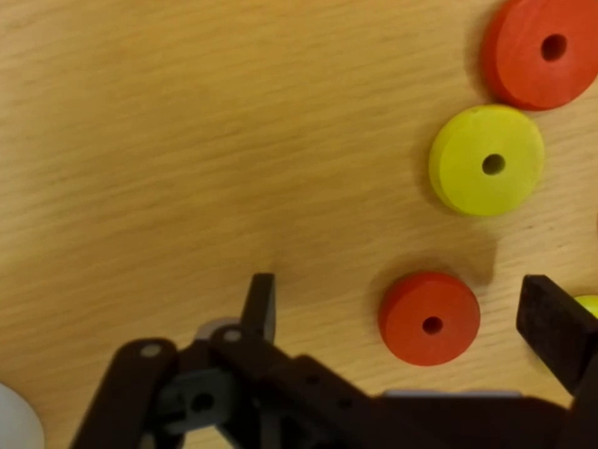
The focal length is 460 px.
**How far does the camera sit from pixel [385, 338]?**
~167 millimeters

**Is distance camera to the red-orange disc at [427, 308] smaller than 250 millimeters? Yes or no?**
Yes

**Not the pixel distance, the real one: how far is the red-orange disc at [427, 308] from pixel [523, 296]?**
~32 millimeters

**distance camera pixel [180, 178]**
~152 millimeters

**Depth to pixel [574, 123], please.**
~152 millimeters

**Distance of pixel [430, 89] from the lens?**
~146 millimeters

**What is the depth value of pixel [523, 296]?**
~154 millimeters

